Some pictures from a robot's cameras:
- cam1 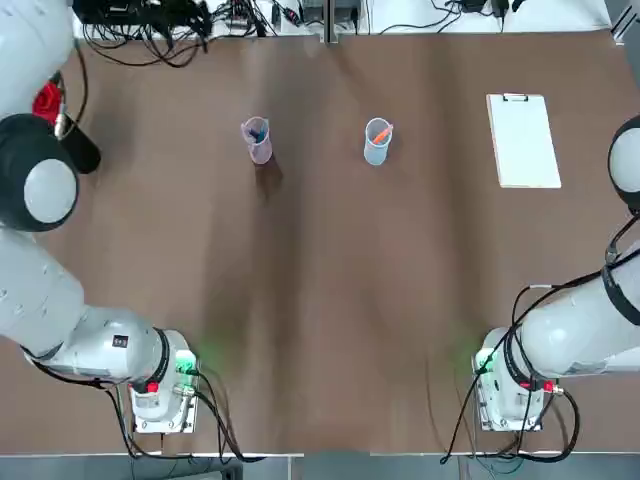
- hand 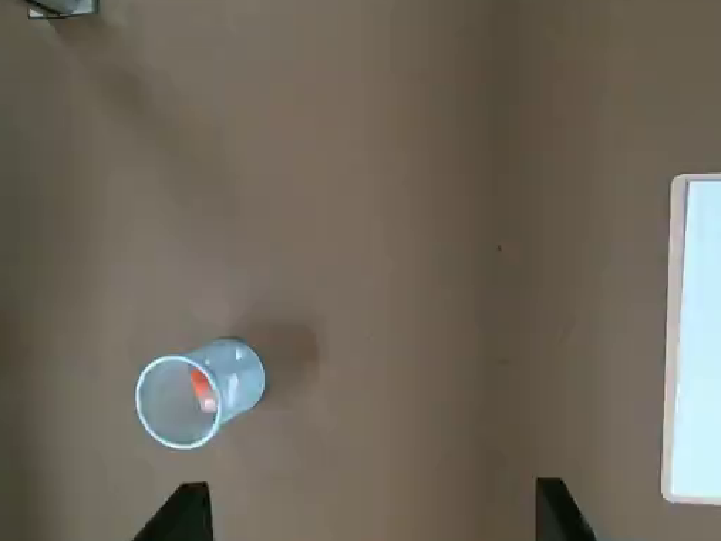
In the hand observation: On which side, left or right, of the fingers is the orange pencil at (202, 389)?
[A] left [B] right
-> A
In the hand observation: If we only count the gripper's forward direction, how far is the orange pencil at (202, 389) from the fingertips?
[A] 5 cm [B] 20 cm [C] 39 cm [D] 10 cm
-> C
